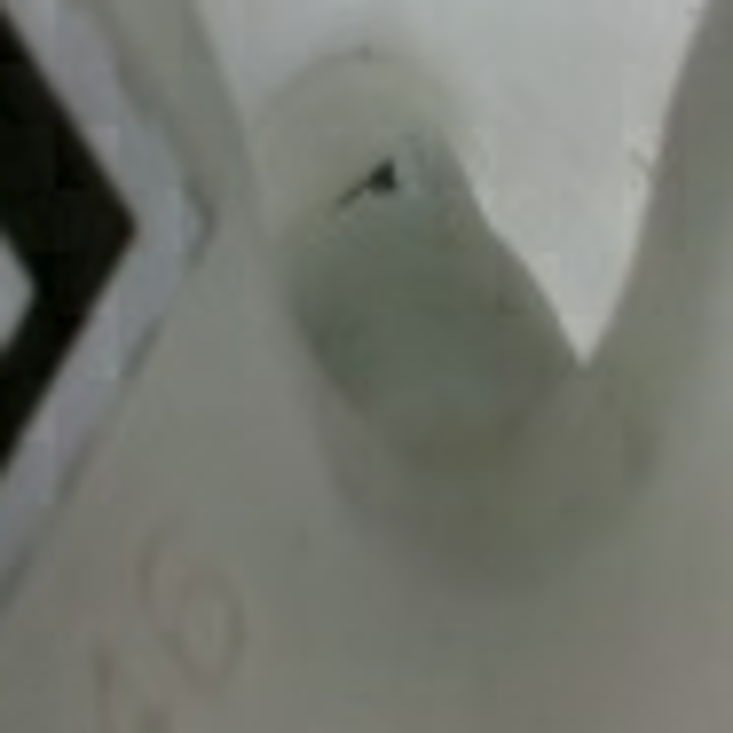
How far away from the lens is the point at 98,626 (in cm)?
6.5

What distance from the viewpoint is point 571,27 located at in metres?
0.173

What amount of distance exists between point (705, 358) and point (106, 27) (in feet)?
0.102

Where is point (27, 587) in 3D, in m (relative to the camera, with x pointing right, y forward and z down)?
(-0.017, 0.064, 0.006)

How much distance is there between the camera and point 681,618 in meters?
0.067

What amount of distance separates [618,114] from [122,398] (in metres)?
0.122

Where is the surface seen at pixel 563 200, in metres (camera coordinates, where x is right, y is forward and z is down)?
(0.027, 0.169, -0.013)

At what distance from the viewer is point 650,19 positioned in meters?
0.174

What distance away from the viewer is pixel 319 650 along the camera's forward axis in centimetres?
6.7

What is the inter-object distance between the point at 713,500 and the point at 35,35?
1.44 inches

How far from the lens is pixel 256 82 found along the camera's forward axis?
0.166 meters

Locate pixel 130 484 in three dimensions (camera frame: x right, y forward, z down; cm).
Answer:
(-1.2, 6.3, 0.3)

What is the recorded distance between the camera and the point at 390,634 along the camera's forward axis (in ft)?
0.220

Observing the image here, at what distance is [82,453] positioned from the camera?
6.2 cm

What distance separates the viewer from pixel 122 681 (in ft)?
0.216
